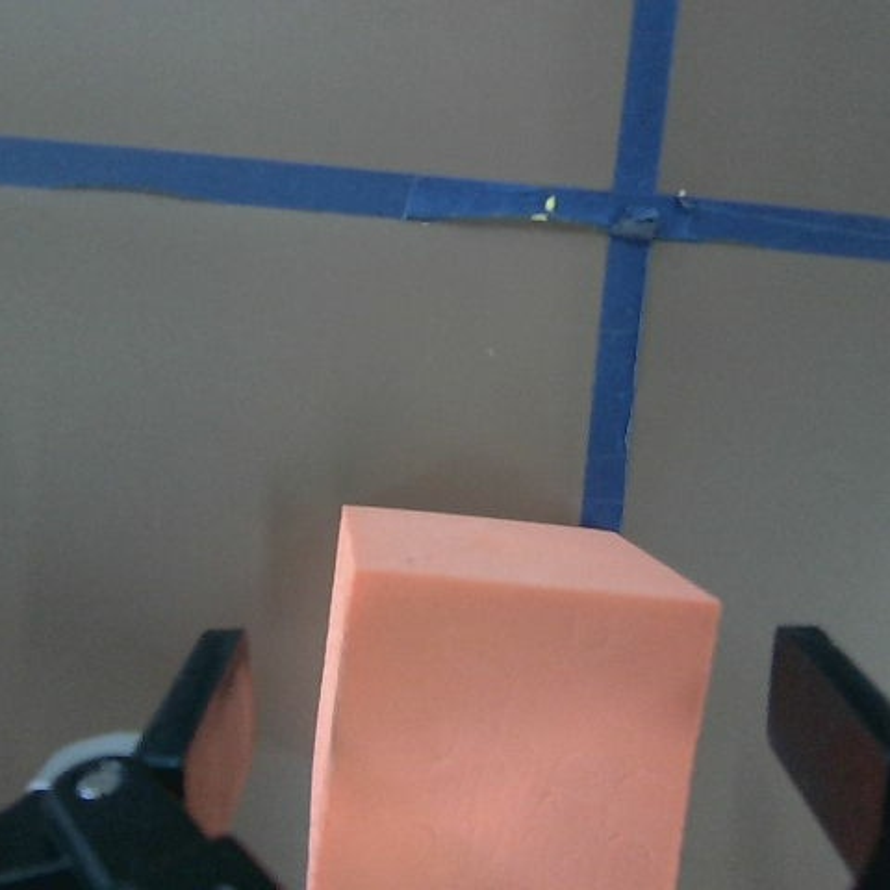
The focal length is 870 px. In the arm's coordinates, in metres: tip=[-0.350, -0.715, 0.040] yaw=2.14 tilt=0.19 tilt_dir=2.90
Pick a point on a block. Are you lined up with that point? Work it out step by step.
Block: pixel (507, 714)
Where the gripper would land: (507, 652)
Error right in the image ≈ -0.004 m
Error up in the image ≈ -0.002 m
Image right, in the arm's axes = (cos(yaw), sin(yaw)) = (cos(2.14), sin(2.14)) = (-0.539, 0.842)
Image up, in the arm's axes = (-sin(yaw), cos(yaw)) = (-0.842, -0.539)
Move = error right * image right + error up * image up = -0.004 * (-0.539, 0.842) + (-0.002) * (-0.842, -0.539) = (0.004, -0.002) m
Target = tip + move = (-0.350, -0.715) + (0.004, -0.002) = (-0.346, -0.717) m
Distance to move = sqrt(0.004^2 + (-0.002)^2) = 0.004 m
Lined up (within 0.02 m)? 0.004 < 0.02, so yes
